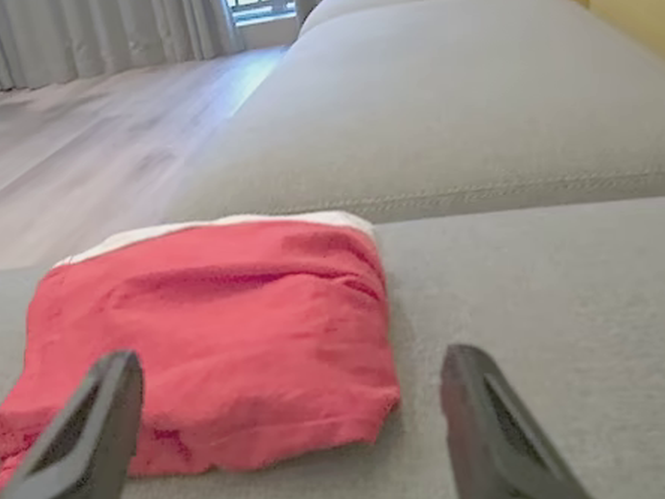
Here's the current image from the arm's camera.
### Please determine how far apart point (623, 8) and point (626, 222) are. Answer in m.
0.94 m.

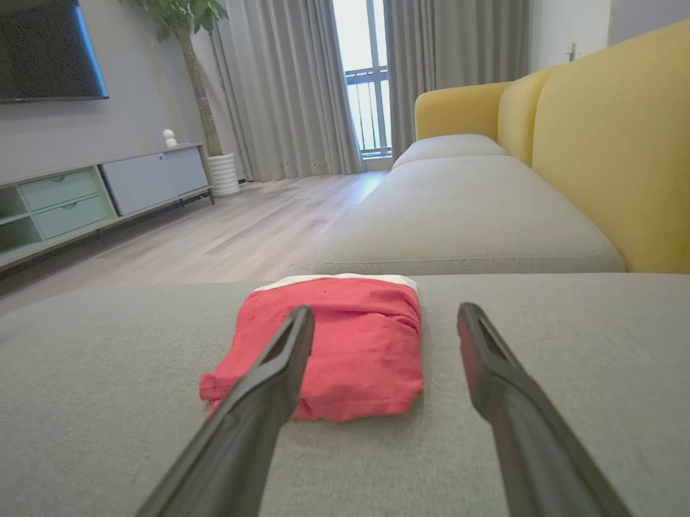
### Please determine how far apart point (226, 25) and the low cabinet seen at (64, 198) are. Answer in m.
2.57 m.

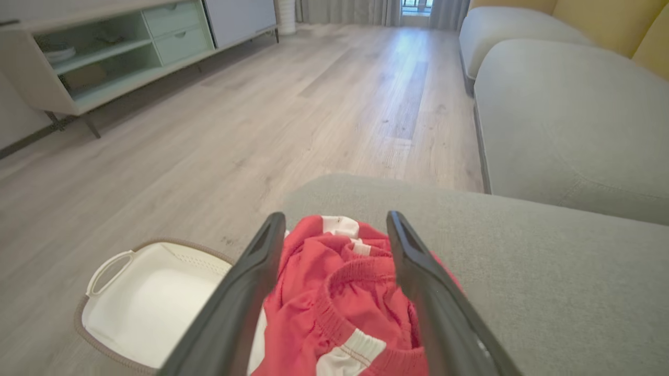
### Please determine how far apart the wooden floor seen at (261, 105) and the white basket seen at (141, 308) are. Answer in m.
1.21 m.

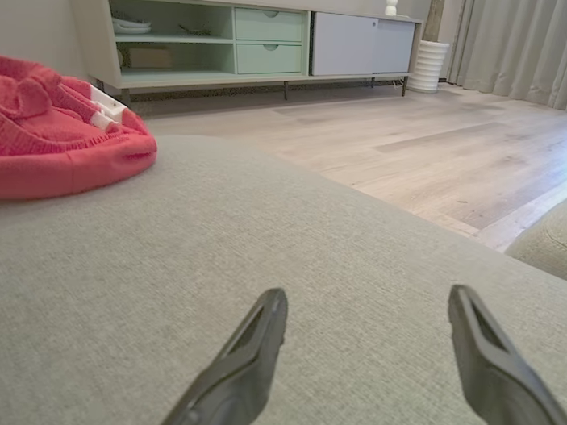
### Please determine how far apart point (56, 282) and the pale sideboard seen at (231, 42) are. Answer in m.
2.02 m.

